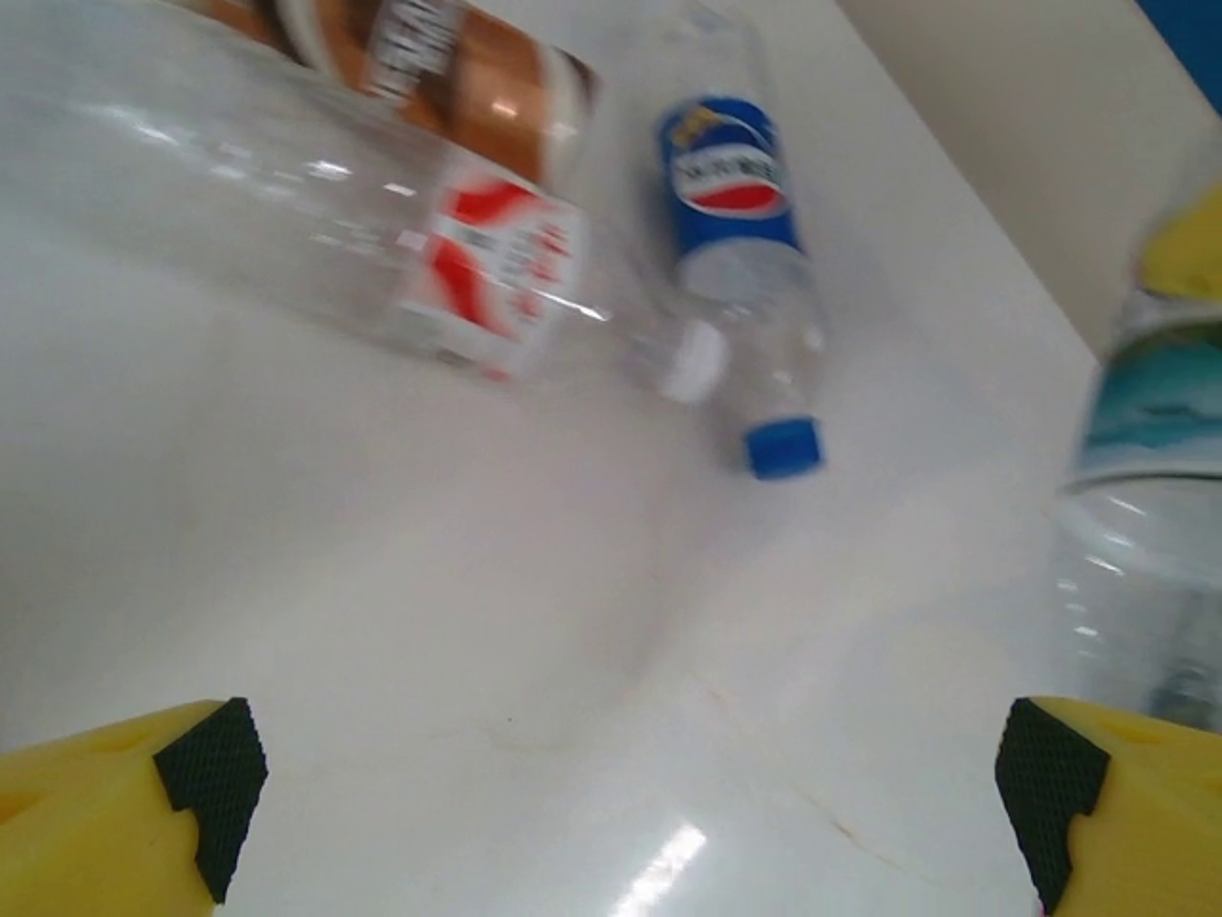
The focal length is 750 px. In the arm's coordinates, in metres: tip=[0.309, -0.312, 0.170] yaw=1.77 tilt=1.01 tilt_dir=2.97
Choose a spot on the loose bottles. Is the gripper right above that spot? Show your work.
Loose bottles: pixel (499, 268)
Where the gripper would land: (360, 791)
Offset right in the picture ≈ 0.007 m
Offset up in the picture ≈ 0.142 m
Picture right, in the arm's axes = (cos(yaw), sin(yaw)) = (cos(1.77), sin(1.77)) = (-0.198, 0.980)
Picture up, in the arm's axes = (-sin(yaw), cos(yaw)) = (-0.980, -0.198)
Move = offset right · picture right + offset up · picture up = 0.007 · (-0.198, 0.980) + 0.142 · (-0.980, -0.198) = (-0.141, -0.021) m
Target = tip + move = (0.309, -0.312) + (-0.141, -0.021) = (0.168, -0.333) m
Length of the move = √((-0.141)² + (-0.021)²) = 0.143 m
Lined up (within 0.02 m)? 0.143 ≥ 0.02, so no
